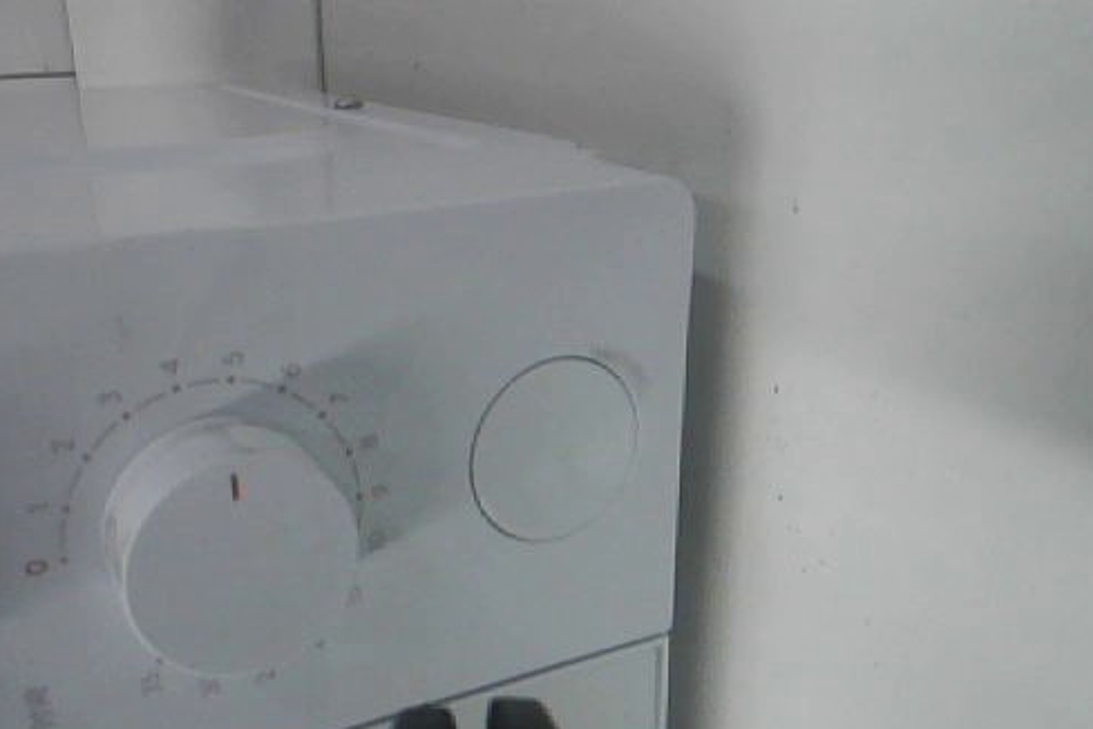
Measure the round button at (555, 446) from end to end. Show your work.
True size ≈ 3.5 cm
Edge pixels: (499, 526), (610, 370)
Size in the image = √((610 - 499)² + (526 - 370)²) = 191 px
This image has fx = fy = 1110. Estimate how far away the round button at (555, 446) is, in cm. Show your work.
Depth = focal length · true size / size in the image = 1110 · 3.5 / 191 = 20.3 cm
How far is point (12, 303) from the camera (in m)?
0.155
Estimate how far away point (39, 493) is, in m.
0.165
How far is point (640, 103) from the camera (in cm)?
24.0
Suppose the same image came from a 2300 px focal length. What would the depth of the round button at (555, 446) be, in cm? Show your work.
Depth = focal length · true size / size in the image = 2300 · 3.5 / 191 = 42.1 cm
